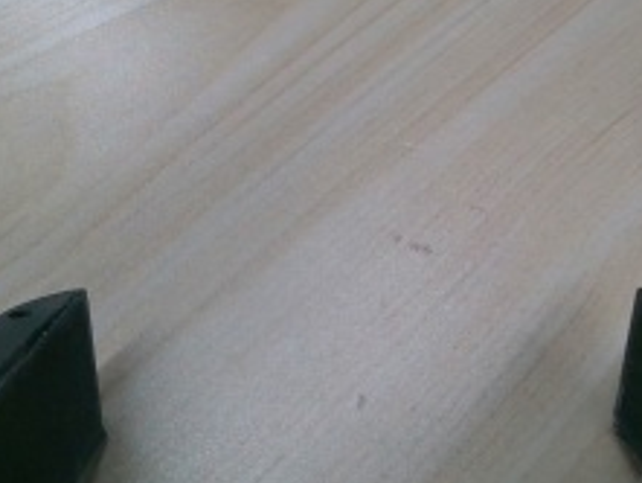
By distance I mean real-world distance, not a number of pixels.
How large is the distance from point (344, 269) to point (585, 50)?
7.9cm

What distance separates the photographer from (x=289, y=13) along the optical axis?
149mm

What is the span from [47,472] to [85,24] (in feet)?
0.36

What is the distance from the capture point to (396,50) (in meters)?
0.14

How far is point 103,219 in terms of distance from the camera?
11.7cm

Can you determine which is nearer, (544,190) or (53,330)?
(53,330)

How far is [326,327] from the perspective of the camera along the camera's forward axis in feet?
0.35

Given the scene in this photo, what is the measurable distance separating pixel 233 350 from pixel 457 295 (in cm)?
4.0

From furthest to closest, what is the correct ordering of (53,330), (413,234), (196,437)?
(413,234) > (196,437) > (53,330)

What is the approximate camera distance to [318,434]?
0.10 m

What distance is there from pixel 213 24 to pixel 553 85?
7.7 cm

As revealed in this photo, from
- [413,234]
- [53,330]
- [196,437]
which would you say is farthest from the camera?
[413,234]

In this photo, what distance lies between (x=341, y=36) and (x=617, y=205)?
0.07m

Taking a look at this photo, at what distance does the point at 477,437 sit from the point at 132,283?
0.06m

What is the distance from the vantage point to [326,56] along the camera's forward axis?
0.467 ft

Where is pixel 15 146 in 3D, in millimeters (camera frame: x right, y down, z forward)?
(-62, -19, 126)

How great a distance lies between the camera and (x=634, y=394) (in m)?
0.09

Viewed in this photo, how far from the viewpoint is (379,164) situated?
0.415 feet

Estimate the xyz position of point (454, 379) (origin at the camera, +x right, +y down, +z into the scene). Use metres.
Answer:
(0.022, 0.023, 0.103)

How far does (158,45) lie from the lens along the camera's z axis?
0.14 meters

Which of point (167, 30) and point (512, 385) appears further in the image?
point (167, 30)

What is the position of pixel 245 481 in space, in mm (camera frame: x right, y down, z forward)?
(-12, 36, 93)

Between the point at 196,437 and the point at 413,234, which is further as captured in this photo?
the point at 413,234
